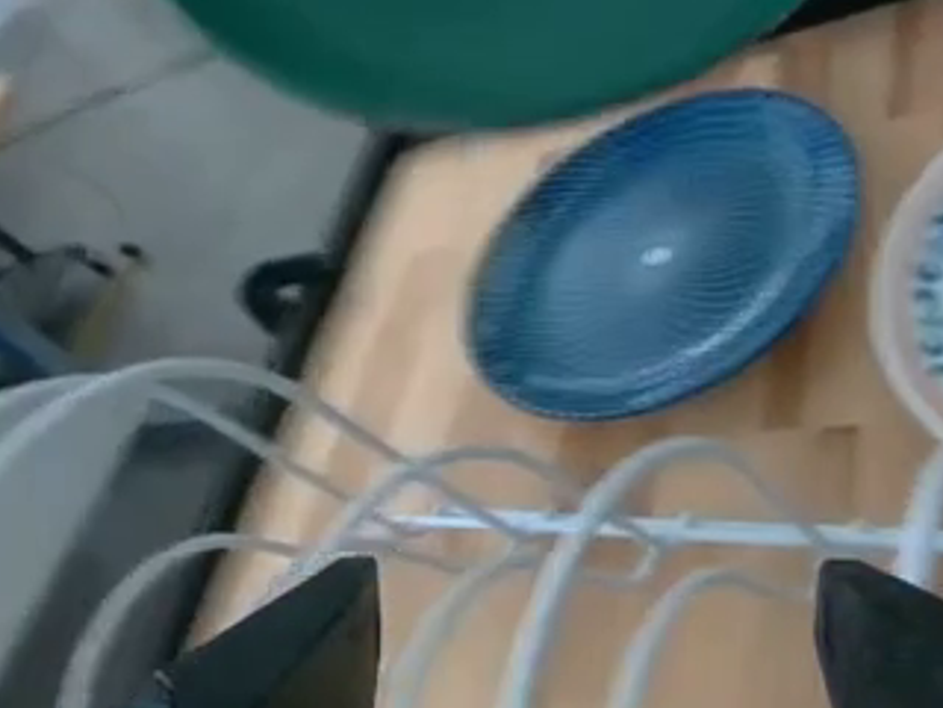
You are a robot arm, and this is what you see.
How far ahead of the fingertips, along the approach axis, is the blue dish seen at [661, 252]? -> 416 millimeters
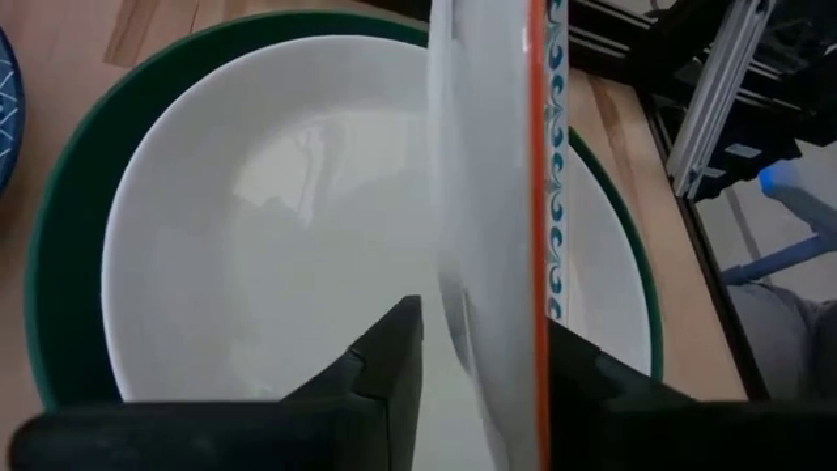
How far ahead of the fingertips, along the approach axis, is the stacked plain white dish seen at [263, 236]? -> 56 millimeters
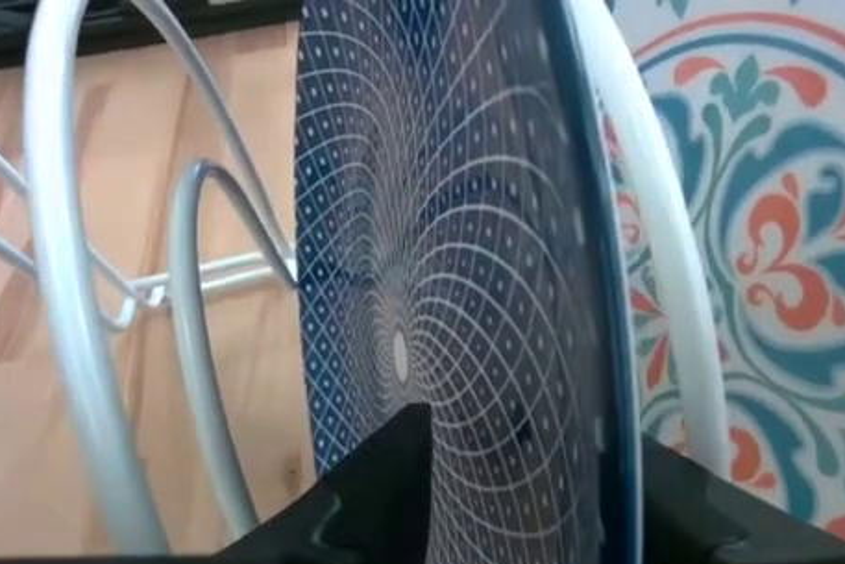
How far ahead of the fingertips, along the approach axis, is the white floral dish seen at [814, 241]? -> 13 millimeters
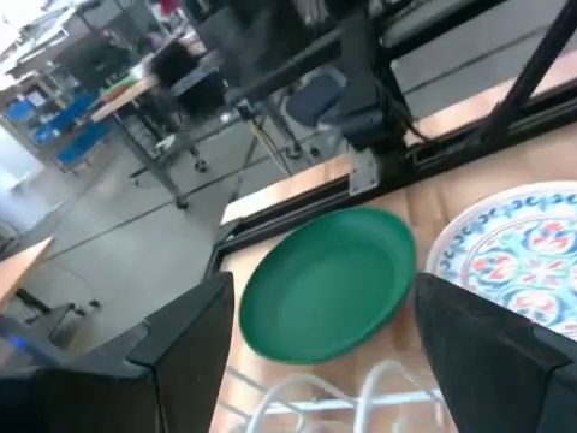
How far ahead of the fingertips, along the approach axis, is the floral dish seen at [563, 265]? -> 253 millimeters
